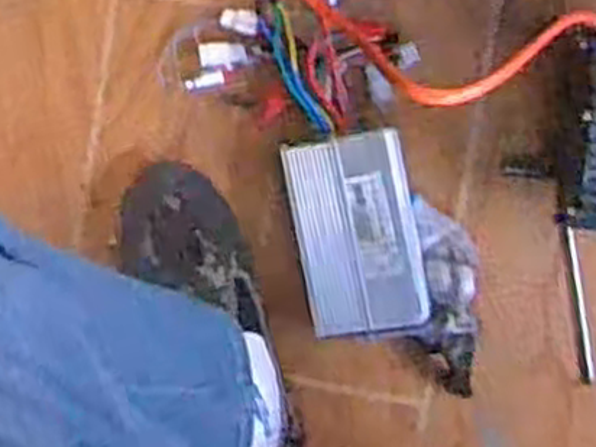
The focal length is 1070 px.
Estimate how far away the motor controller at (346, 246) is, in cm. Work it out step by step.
Endpoints: (337, 136), (376, 337)
Real span ≈ 15.6 cm
Apparent span = √((376 − 337)² + (337 − 136)²) = 205 px
Depth = focal length × real span / apparent span = 1070 × 15.6 / 205 = 81.4 cm
